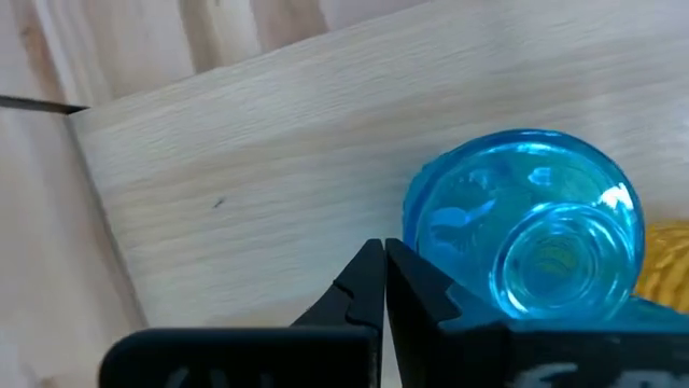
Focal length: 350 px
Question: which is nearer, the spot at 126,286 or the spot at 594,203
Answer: spot at 594,203

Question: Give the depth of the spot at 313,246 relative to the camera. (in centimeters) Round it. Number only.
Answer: 19

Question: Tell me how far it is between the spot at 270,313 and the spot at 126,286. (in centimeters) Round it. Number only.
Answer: 12

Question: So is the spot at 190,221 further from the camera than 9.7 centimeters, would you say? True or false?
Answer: True.

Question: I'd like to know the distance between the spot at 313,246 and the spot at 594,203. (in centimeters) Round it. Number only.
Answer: 13

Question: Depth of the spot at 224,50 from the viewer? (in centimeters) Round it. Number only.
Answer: 22

